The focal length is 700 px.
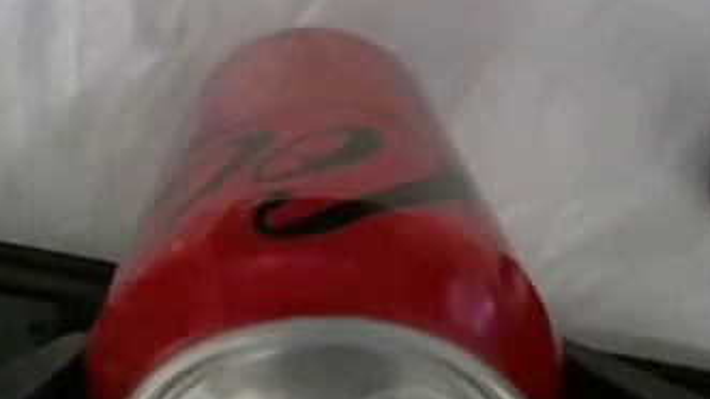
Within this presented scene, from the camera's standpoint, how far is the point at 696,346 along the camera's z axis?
23.4cm

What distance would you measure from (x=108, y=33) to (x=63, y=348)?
0.109m

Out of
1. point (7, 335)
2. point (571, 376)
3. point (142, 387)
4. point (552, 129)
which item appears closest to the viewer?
point (142, 387)

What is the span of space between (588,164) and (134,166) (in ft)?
0.413

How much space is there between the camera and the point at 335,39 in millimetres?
170

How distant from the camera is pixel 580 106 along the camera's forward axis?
0.197 meters

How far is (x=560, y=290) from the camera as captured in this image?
220 millimetres

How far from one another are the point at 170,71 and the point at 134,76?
10 mm

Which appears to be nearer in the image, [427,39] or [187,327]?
[187,327]

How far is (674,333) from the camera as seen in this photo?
0.758 ft

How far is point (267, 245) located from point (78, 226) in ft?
0.469

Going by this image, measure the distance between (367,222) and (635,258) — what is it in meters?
0.161

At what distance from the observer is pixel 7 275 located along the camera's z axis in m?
0.187

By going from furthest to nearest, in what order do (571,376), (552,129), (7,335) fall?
1. (552,129)
2. (7,335)
3. (571,376)

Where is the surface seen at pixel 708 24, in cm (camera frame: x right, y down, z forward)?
(8.5, -4.2, 19.1)

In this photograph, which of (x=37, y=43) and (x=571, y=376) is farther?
(x=37, y=43)

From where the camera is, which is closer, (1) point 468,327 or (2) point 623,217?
(1) point 468,327

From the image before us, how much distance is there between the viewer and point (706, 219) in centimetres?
21.5

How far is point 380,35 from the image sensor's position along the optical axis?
18.4 centimetres

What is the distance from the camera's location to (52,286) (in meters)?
0.190

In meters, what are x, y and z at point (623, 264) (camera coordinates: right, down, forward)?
(0.077, 0.020, 0.219)

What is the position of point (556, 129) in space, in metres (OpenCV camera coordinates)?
(0.052, -0.018, 0.199)
